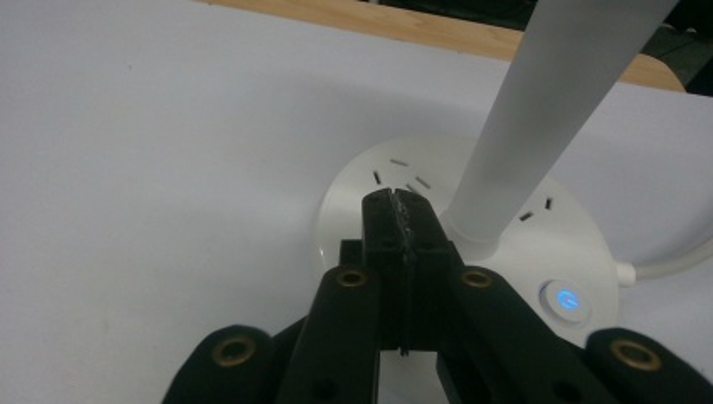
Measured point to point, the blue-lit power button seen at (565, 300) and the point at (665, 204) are 13.1cm apart.
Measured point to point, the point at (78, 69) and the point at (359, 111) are 17.8cm apart.
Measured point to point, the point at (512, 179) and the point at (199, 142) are 16.3cm apart.
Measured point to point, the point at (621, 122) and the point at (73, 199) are 32.7cm apart.
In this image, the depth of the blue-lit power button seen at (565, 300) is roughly 12.6cm.
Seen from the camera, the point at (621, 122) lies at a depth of 24.7cm.
